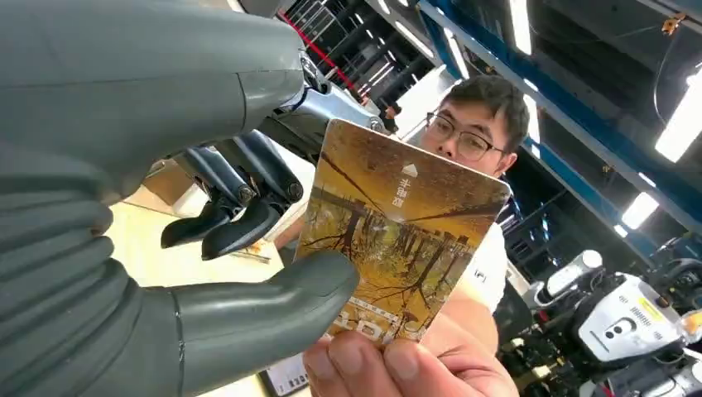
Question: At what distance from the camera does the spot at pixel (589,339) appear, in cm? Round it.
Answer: 148 cm

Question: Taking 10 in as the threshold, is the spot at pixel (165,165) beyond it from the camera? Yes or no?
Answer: Yes

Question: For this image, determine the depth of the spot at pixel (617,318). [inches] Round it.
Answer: 57 in

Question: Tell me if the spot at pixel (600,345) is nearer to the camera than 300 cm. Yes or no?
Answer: Yes

